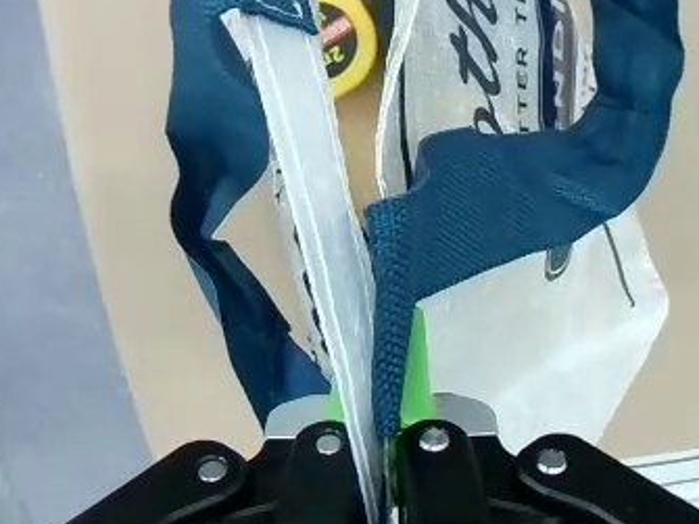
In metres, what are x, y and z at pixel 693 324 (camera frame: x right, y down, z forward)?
(0.248, 0.050, 0.509)

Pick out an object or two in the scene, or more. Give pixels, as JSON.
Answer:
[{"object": "navy strap", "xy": [539, 170]}]

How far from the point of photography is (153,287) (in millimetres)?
571

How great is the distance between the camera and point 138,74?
510 mm

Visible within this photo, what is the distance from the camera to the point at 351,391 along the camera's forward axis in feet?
0.402

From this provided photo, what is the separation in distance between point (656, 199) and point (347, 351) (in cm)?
41.9

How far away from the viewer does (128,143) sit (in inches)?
20.89

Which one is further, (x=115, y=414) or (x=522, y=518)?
(x=115, y=414)

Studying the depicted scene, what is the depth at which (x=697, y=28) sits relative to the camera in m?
0.435

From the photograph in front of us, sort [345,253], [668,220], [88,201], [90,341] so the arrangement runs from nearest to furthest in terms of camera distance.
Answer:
[345,253], [668,220], [88,201], [90,341]

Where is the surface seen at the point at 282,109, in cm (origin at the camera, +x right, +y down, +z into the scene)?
(-1.1, -2.4, 11.6)

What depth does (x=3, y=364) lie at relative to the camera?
70.47 inches

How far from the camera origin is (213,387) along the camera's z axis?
0.597m

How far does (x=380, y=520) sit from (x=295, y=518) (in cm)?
1.7

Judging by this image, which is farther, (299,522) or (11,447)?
(11,447)

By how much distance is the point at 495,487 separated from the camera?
0.354 ft

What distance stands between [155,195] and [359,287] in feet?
1.455

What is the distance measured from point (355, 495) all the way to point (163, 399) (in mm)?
537
